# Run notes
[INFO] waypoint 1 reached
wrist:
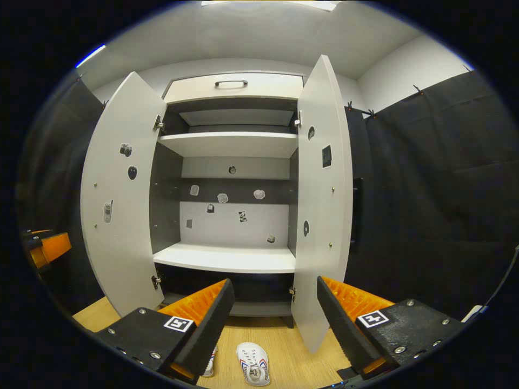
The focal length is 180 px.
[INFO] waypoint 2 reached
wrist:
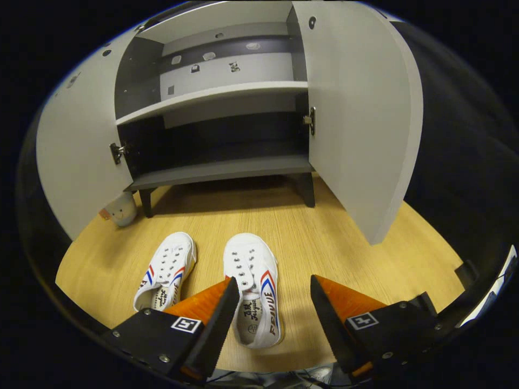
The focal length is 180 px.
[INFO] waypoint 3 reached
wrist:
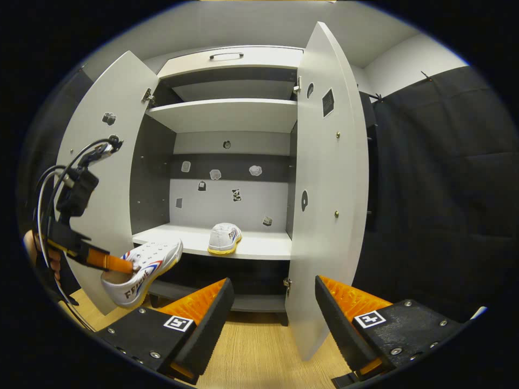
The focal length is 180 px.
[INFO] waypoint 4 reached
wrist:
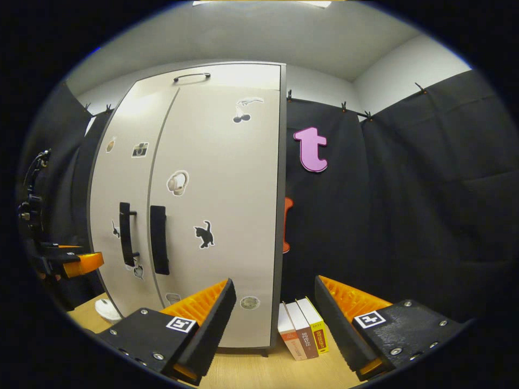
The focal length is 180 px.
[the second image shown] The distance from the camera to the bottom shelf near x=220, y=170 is 38.4 cm.
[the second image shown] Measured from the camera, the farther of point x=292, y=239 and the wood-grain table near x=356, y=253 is point x=292, y=239.
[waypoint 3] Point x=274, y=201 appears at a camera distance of 67.6 cm.
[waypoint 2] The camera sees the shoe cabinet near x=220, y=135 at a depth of 56.9 cm.
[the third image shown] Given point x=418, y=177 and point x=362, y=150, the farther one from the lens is point x=418, y=177.
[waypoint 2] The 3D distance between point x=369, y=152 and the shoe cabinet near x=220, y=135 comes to 52.6 cm.
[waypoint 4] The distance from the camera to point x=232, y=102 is 34.7 cm.
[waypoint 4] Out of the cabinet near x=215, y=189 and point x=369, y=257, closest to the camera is the cabinet near x=215, y=189.
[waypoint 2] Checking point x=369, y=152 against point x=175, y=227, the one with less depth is point x=369, y=152.
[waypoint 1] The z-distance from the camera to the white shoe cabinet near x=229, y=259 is 52.2 cm.
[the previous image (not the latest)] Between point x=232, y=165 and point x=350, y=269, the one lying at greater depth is point x=232, y=165.
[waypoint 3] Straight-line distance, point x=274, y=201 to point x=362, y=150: 54.7 cm.
